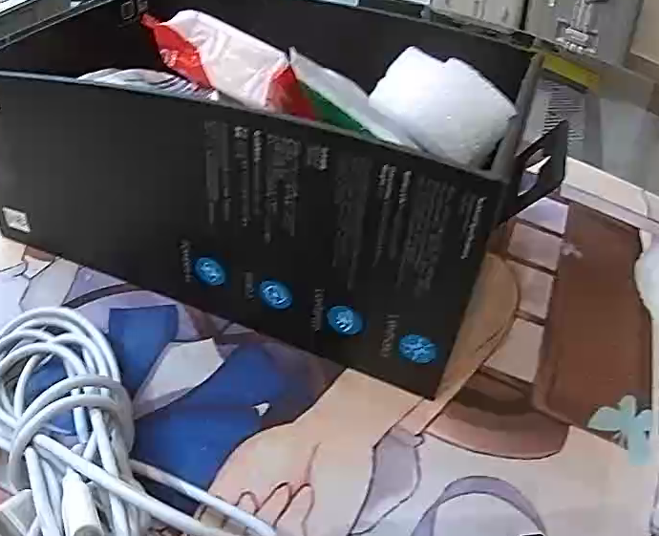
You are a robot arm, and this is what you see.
[request] Would you say pixel (x=118, y=434) or pixel (x=464, y=457) is farther from the camera?
[reply] Pixel (x=464, y=457)
[request] Pixel (x=477, y=243) or pixel (x=601, y=201): which one is farther away from the camera?
[reply] Pixel (x=601, y=201)
[request] Estimate depth: pixel (x=26, y=131). Answer in centimeters.
[reply] 16.6 centimetres
[request] Report the depth value at pixel (x=497, y=369). Answer in centimeters.
[reply] 18.0 centimetres
[request] How far away from the viewer does pixel (x=79, y=226) sit, in centimeters?
[reply] 18.5 centimetres
[request] Can you measure pixel (x=601, y=201) to pixel (x=118, y=434), in centimeters?
[reply] 24.9 centimetres
